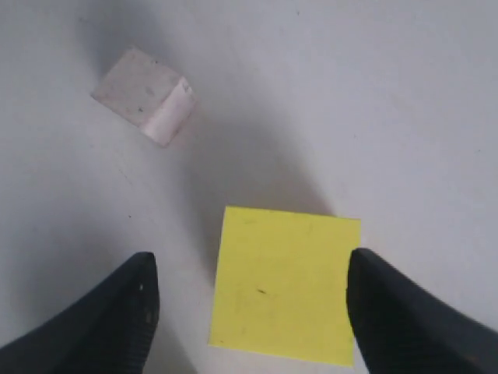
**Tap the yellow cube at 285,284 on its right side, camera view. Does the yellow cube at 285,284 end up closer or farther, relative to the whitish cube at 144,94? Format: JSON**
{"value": "closer"}

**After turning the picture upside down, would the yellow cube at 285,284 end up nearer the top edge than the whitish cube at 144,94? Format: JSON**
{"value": "yes"}

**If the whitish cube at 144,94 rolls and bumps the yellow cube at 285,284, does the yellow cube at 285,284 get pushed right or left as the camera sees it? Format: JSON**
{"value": "right"}

